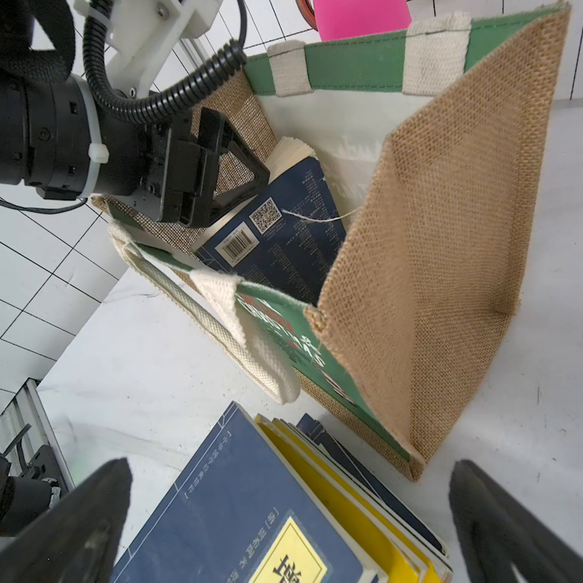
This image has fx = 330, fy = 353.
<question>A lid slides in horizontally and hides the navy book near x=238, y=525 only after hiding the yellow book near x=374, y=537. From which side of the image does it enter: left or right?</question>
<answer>Right</answer>
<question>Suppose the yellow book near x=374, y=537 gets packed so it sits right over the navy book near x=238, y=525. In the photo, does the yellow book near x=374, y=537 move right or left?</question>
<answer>Left</answer>
